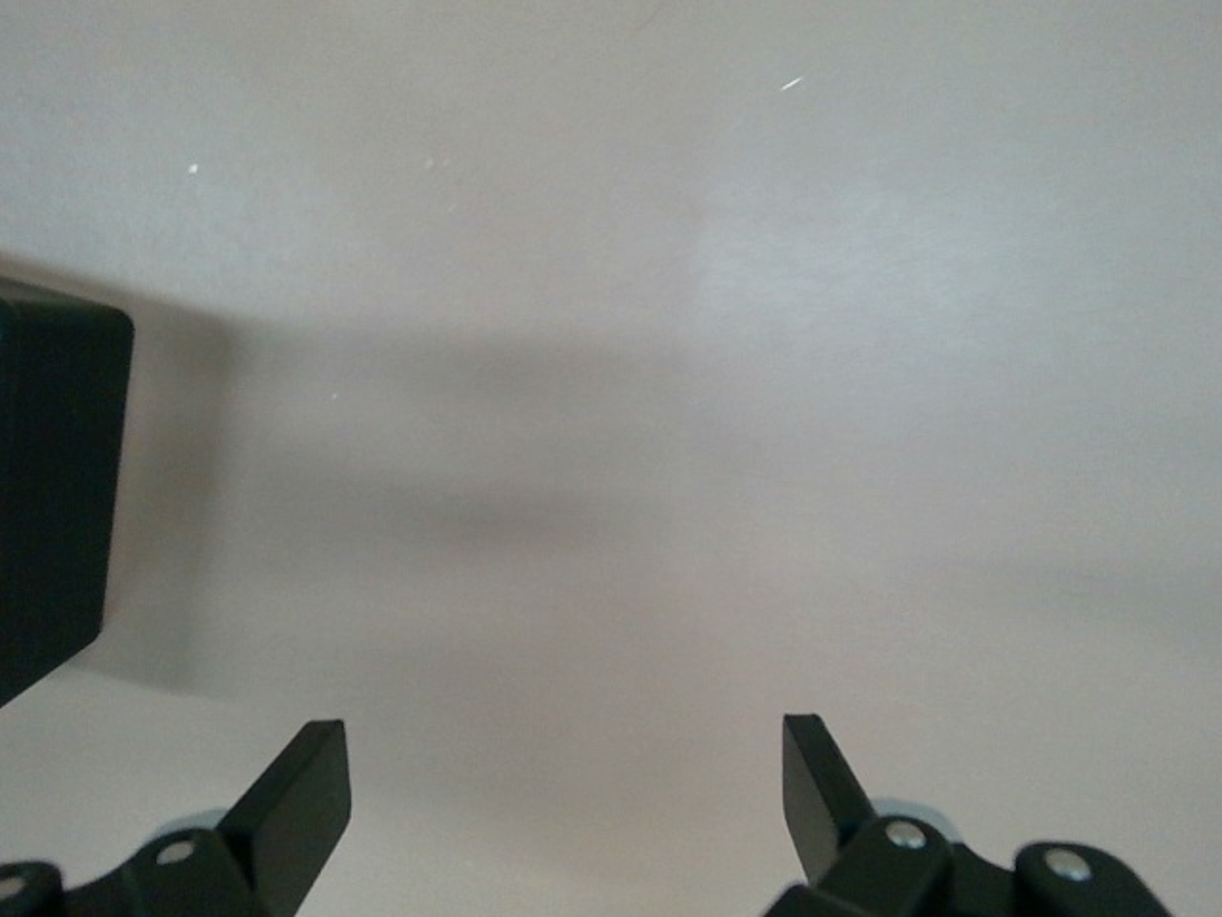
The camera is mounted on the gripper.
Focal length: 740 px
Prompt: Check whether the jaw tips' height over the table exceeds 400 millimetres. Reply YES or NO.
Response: NO

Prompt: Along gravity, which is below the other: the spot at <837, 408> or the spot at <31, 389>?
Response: spot at <837, 408>

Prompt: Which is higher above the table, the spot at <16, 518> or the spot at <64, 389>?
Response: spot at <16, 518>

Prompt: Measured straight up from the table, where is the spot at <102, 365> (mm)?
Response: 28

